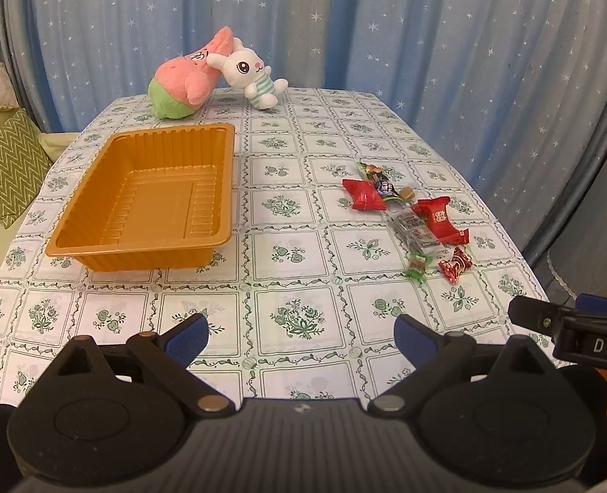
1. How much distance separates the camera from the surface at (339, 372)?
0.265 m
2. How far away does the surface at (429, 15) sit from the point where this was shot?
0.674 m
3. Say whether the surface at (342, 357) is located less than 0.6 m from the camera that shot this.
yes
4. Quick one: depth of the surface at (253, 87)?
0.599 m
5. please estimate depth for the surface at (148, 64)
0.813 m
